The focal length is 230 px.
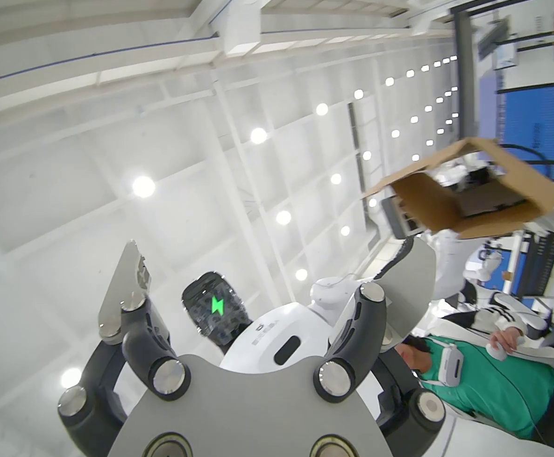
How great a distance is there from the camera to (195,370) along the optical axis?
0.06m

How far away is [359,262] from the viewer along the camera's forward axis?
552.7cm

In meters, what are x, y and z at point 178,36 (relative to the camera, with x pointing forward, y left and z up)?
(2.792, 1.332, 2.568)

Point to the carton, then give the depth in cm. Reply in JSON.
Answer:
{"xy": [466, 195], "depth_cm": 20.0}

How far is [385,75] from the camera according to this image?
16.138 ft

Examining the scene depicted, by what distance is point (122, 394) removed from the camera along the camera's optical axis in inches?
118.61

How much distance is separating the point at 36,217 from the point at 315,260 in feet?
13.97

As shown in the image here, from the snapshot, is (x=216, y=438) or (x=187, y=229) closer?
(x=216, y=438)

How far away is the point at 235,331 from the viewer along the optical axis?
62.8 centimetres

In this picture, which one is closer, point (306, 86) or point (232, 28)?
point (232, 28)

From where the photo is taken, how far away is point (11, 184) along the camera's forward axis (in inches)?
82.78

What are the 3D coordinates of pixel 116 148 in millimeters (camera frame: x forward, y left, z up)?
(2610, 1986, 980)

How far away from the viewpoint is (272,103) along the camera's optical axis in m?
3.70

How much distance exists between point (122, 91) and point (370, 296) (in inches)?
140.32

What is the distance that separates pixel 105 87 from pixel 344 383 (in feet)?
11.24

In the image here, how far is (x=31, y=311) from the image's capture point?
7.870 ft

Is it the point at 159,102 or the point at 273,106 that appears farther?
the point at 273,106

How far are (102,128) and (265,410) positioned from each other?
11.292 ft
